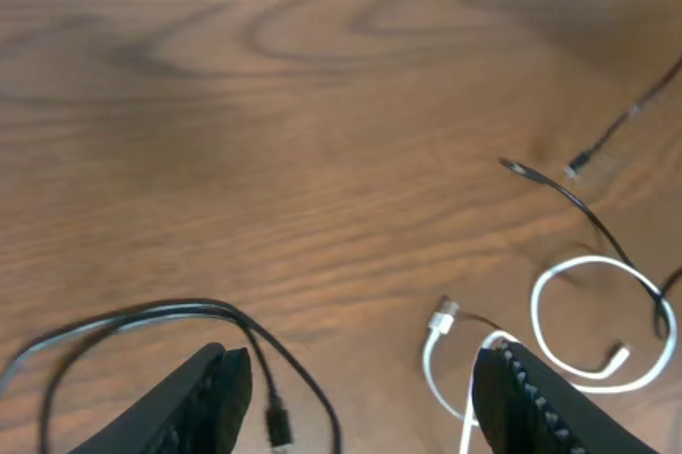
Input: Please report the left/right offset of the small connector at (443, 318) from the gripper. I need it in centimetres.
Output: right 6.1 centimetres
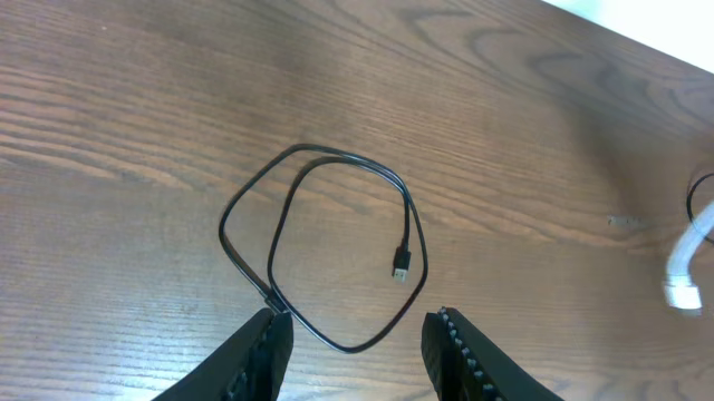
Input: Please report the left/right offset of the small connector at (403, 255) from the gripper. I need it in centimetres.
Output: right 4.8 centimetres
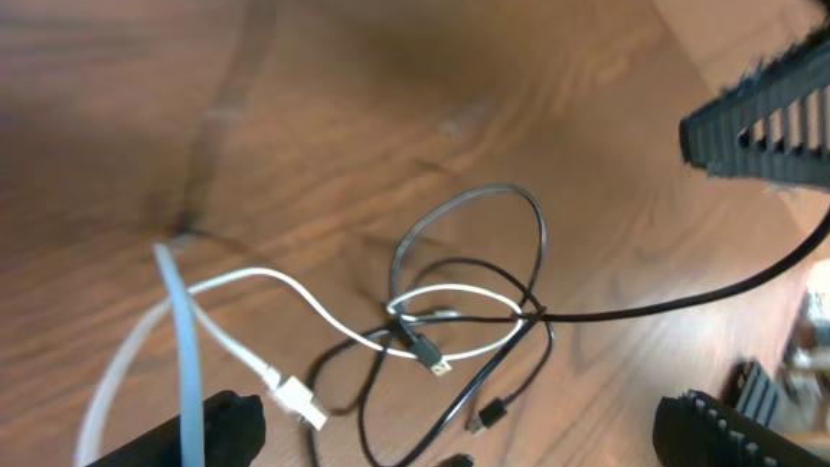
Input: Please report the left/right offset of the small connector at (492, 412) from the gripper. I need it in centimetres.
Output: right 2.2 centimetres
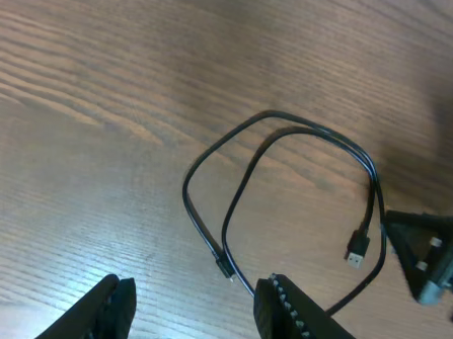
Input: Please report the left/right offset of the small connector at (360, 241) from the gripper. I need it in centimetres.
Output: right 16.8 centimetres
